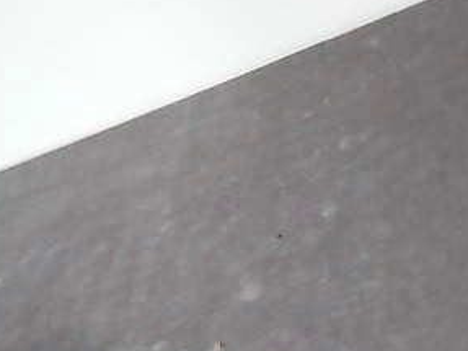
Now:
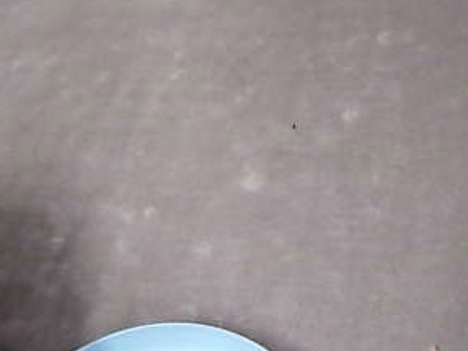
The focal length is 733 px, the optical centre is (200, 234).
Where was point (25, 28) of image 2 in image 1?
[29, 230]
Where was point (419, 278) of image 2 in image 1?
[429, 329]
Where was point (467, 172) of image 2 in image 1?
[448, 225]
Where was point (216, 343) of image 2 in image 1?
out of view
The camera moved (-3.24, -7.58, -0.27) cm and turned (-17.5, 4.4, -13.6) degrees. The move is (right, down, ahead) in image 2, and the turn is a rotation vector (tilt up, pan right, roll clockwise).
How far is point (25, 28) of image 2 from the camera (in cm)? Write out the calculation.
In image 1: (29, 230)
Lens distortion: small
With the camera's turn undone = (29, 230) rotated by (17.5, -4.4, 13.6) degrees = (-9, -54)
Shift in y = -54 - 28 = -82 px
Pixels from centre = -54 - 234 = -288 px
Depth = (focal length * move down - pixels from centre * move ahead) / shift = (733 * (-7.58) - (-288) * (-0.27)) / (-82) = (-5556.14 - 77.76) / (-82) = -5633.9 / (-82) = 68.7 cm
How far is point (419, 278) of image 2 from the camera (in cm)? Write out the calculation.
In image 1: (429, 329)
Lens distortion: small
With the camera's turn undone = (429, 329) rotated by (17.5, -4.4, 13.6) degrees = (366, 150)
Shift in y = 150 - 278 = -128 px
Pixels from centre = 150 - 234 = -84 px
Depth = (focal length * move down - pixels from centre * move ahead) / shift = (733 * (-7.58) - (-84) * (-0.27)) / (-128) = (-5556.14 - 22.68) / (-128) = -5578.82 / (-128) = 43.6 cm
